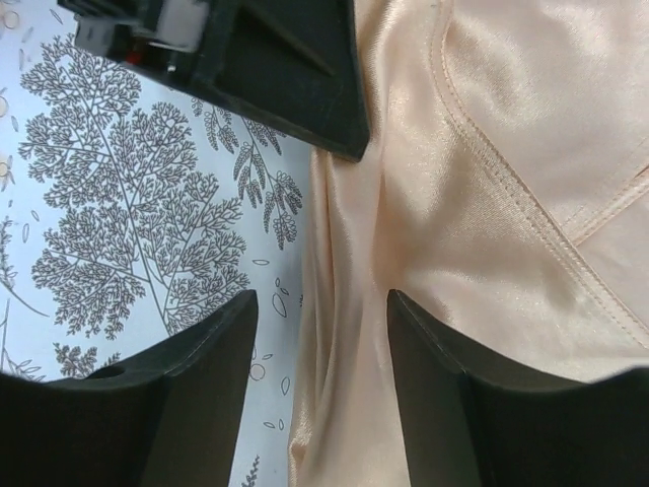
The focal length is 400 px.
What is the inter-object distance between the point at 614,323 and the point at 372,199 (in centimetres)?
11.2

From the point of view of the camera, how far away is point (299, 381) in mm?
177

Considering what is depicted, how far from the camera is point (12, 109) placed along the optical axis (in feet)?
0.625

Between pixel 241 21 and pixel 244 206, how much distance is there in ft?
0.299

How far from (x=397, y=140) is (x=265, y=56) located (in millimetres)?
78

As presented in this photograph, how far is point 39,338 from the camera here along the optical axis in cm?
19.1

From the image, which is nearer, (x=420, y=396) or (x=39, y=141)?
(x=420, y=396)

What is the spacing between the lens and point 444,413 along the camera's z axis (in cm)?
8.0

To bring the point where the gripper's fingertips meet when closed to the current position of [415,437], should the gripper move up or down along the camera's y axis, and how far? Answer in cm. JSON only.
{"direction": "down", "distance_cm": 3.2}

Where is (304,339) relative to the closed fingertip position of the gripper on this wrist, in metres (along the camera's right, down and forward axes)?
(-0.007, 0.021, 0.026)

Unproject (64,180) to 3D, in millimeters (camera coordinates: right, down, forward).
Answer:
(-124, -32, 188)

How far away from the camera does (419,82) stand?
164 millimetres

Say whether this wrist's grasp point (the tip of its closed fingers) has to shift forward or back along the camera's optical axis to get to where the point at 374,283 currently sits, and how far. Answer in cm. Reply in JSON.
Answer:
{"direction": "forward", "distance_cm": 1.9}

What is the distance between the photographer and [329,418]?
166mm

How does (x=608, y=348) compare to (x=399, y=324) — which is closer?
(x=399, y=324)

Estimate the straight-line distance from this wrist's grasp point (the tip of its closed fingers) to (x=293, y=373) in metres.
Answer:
0.049

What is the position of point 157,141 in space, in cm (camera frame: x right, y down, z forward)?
(-7.7, -4.9, 18.3)

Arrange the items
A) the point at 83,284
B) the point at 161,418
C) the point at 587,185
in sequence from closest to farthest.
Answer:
1. the point at 161,418
2. the point at 587,185
3. the point at 83,284

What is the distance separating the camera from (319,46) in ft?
0.380

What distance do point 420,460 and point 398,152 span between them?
116mm

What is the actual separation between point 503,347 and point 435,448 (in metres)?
0.096

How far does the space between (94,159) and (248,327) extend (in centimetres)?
11.9

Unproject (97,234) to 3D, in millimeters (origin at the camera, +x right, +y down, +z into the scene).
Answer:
(-107, -6, 187)

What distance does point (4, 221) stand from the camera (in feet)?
0.629

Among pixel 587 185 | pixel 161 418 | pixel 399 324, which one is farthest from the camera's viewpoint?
pixel 587 185

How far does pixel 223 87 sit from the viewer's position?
0.097 m

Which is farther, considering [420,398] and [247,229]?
[247,229]
